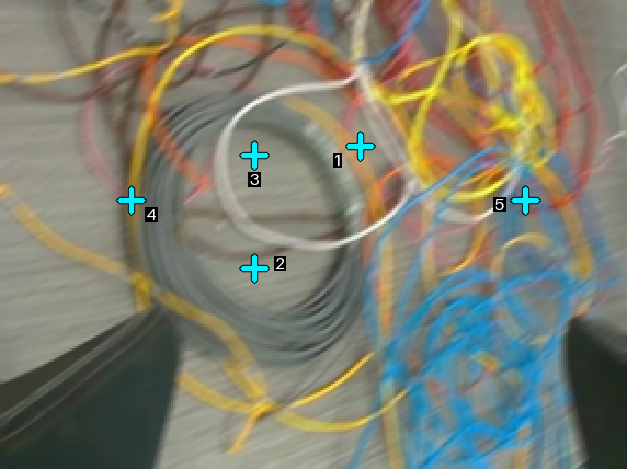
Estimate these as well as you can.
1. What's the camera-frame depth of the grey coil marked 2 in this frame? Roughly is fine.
About 302 mm
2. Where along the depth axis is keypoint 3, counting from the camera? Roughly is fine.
About 317 mm
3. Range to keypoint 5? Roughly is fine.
About 425 mm
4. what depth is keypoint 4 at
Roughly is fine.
About 271 mm
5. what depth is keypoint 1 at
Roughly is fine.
About 357 mm
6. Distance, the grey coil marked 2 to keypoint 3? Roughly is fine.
About 53 mm
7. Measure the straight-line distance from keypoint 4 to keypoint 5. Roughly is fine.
About 256 mm
